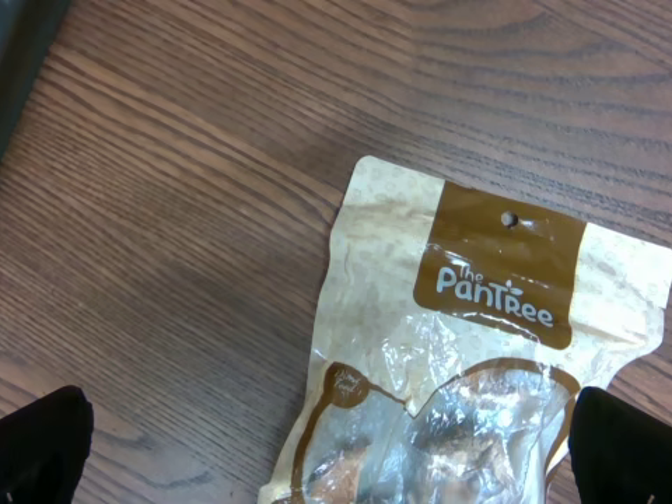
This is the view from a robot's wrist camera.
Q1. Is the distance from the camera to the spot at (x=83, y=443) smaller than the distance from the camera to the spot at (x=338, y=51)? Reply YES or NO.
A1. YES

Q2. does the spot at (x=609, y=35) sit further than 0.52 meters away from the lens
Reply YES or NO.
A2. NO

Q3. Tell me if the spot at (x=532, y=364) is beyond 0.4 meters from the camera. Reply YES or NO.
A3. NO

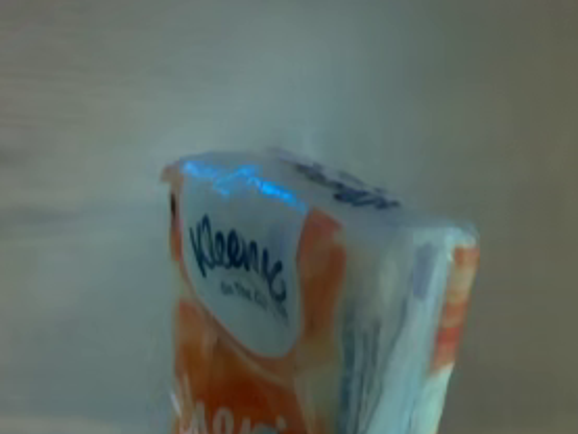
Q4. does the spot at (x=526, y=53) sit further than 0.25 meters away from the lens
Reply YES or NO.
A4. YES

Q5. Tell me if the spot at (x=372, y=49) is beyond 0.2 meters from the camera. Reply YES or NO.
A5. YES

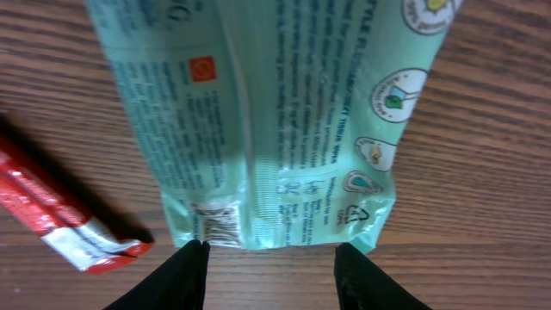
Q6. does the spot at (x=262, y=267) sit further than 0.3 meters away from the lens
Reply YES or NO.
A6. NO

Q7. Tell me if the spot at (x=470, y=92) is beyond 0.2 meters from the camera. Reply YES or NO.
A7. NO

